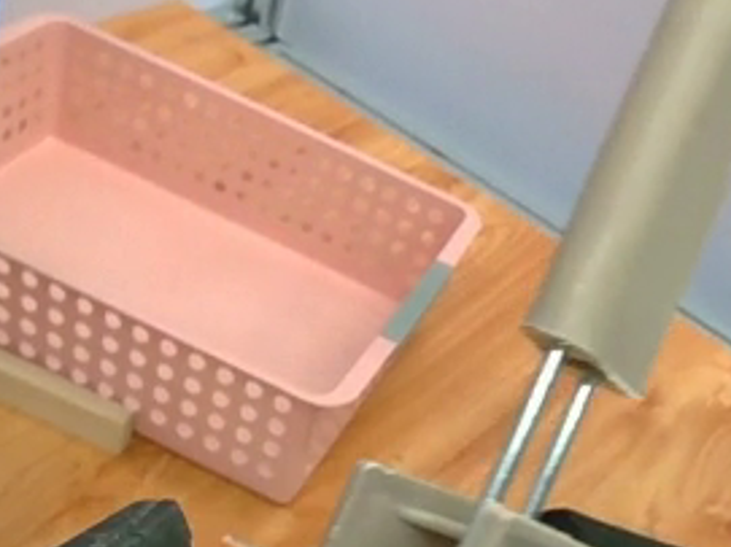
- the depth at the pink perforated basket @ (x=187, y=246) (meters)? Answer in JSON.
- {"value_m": 0.721}
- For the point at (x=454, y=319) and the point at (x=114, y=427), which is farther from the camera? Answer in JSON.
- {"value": "point at (x=454, y=319)"}
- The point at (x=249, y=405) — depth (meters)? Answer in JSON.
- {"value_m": 0.543}
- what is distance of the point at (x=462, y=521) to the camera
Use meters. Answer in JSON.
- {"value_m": 0.141}
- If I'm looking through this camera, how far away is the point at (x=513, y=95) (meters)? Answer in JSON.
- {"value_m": 0.932}
